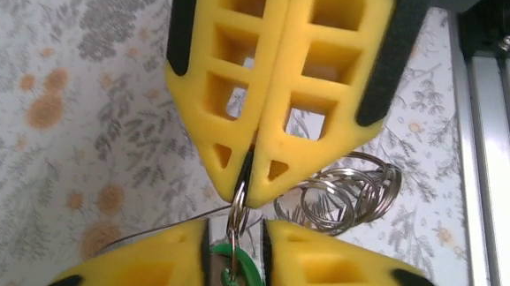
For alignment with the rail @ (x=483, y=162), the direction of travel is right.
For the fingertips to be even with the rail @ (x=483, y=162), the arm must advance 18.3 centimeters.
